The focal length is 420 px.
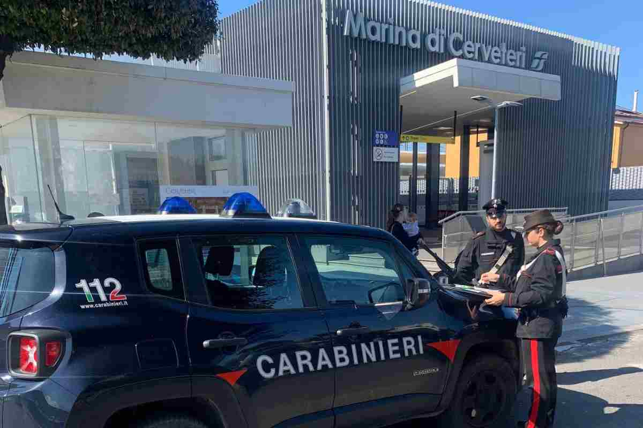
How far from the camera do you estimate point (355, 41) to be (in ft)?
38.1

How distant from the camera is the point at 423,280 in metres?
2.78

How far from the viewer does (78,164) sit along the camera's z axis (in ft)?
23.7

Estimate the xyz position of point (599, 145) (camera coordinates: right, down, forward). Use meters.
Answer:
(11.54, -2.83, 17.42)

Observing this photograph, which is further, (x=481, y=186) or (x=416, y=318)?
(x=481, y=186)

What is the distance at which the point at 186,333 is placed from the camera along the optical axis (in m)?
2.03

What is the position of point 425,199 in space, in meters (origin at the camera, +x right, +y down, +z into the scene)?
(5.21, -0.74, 21.00)

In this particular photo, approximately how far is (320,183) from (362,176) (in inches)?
48.7

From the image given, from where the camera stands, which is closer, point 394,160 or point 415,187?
point 394,160

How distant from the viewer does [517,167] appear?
1569cm

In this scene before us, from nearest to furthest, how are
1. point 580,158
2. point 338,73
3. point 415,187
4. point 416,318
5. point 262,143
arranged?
point 416,318 → point 338,73 → point 262,143 → point 580,158 → point 415,187

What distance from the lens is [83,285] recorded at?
1903mm

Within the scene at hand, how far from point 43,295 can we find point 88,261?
0.22 m

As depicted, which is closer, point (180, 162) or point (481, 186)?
point (180, 162)

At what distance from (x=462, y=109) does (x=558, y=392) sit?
12.4 metres

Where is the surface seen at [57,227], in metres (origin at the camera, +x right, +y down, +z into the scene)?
(-1.28, 0.07, 2.04)

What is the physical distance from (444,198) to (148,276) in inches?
840

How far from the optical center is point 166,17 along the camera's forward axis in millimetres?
5363

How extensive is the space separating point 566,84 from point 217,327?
1791 cm

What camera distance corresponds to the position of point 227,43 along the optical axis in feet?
45.9

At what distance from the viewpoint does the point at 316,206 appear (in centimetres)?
1212

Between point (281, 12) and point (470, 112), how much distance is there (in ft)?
25.0

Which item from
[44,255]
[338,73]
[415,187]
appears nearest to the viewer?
[44,255]
